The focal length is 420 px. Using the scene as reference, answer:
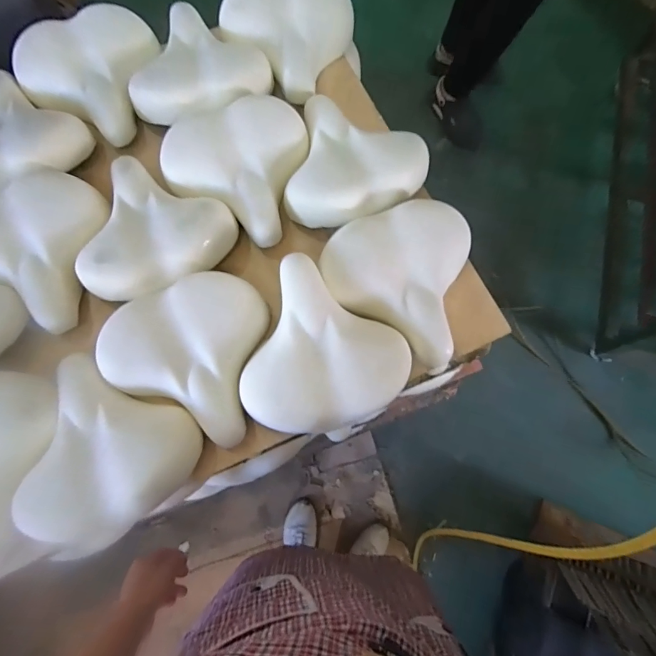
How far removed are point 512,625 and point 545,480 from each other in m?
0.37

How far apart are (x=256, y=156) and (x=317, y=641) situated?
2.120ft

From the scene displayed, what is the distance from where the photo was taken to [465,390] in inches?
50.71

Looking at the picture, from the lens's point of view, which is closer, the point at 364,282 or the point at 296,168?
the point at 364,282

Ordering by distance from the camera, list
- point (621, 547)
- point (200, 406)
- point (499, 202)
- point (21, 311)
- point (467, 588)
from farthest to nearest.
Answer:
point (499, 202) → point (467, 588) → point (21, 311) → point (200, 406) → point (621, 547)

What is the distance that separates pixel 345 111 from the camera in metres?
0.78

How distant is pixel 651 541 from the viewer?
1.058 feet

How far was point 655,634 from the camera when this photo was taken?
65.4 centimetres

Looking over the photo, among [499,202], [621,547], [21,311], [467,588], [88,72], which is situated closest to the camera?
[621,547]

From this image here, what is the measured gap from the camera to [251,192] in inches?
26.50

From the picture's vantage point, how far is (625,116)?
1.41m

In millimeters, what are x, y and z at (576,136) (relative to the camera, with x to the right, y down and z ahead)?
(818, -630, 1384)

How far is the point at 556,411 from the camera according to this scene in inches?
45.69

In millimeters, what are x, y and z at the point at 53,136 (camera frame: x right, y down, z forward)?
(-444, -310, 680)

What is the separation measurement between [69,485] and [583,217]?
1.61 meters

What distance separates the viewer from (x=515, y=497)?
116.9 cm

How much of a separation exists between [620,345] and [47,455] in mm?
1308

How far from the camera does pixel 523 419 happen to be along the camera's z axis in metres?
1.20

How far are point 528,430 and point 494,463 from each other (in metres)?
0.14

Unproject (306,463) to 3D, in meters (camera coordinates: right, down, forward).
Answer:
(-0.066, 0.405, 1.238)

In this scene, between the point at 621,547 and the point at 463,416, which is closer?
the point at 621,547

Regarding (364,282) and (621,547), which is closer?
(621,547)

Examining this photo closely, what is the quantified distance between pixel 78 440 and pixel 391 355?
44.2 centimetres
